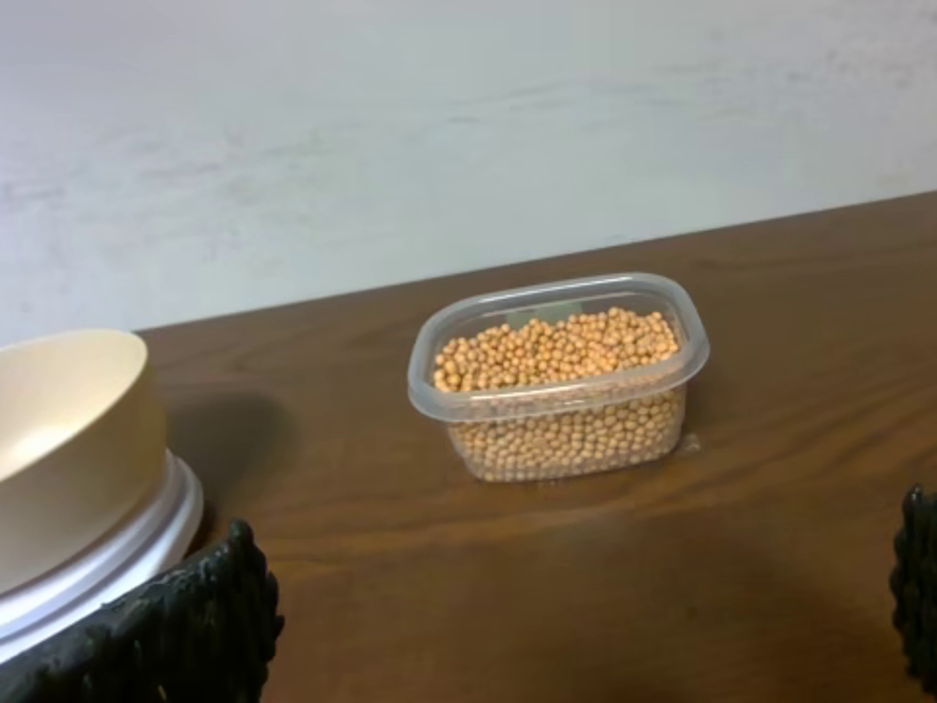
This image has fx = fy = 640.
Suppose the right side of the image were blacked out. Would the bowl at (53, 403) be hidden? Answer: no
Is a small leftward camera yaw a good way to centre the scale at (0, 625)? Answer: yes
